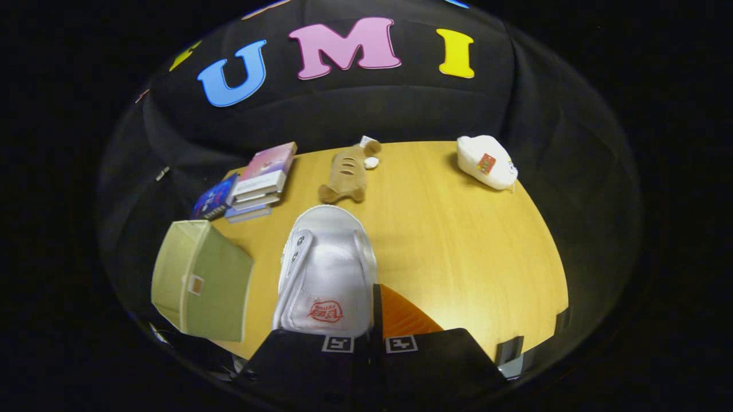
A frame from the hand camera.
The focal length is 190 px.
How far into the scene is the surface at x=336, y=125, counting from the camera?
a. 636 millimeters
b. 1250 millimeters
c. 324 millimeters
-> a
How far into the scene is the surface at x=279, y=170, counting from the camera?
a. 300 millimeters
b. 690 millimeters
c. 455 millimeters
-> c
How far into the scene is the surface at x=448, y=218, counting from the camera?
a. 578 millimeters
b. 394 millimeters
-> b
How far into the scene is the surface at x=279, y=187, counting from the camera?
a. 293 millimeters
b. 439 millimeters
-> b
